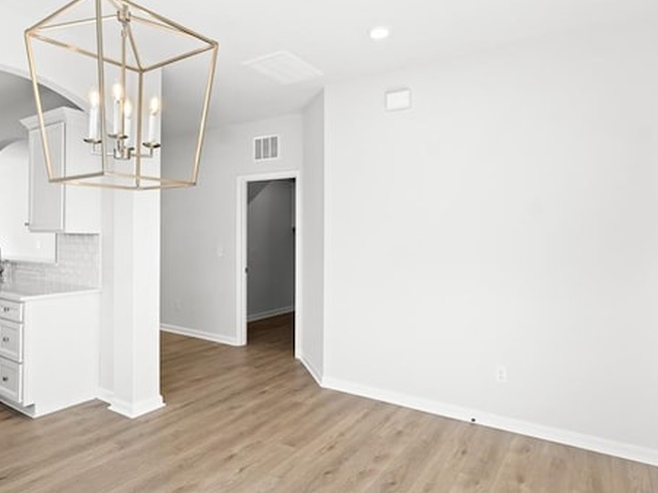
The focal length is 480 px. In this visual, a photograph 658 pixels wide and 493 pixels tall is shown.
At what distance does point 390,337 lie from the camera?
4.13 meters

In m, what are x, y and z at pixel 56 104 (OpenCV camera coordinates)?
(-2.67, -1.39, 4.48)

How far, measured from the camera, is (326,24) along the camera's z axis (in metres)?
3.24

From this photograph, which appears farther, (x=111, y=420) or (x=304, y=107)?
(x=304, y=107)

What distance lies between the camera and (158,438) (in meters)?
3.15

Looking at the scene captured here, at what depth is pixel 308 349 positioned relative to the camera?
511 centimetres

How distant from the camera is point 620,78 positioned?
3327 mm

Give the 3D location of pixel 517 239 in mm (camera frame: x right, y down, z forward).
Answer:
(1330, -44, 3625)

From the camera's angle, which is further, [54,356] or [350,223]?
[350,223]

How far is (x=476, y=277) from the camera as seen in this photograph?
12.4 feet

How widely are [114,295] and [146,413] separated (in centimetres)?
96

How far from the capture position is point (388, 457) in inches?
122

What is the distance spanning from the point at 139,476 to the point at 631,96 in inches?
150

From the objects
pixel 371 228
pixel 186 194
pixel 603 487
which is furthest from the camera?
pixel 186 194

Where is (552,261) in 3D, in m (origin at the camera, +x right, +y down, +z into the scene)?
(1.52, 0.11, 3.51)

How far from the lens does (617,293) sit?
3325 millimetres

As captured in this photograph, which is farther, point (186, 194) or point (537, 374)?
point (186, 194)

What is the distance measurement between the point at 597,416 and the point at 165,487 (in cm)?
279

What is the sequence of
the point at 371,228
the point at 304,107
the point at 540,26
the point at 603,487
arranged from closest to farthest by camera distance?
the point at 603,487 → the point at 540,26 → the point at 371,228 → the point at 304,107

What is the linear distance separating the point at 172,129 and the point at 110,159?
8.06 ft

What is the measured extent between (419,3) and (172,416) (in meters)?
3.30

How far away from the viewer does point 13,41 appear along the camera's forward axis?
2872 mm

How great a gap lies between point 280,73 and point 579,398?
131 inches
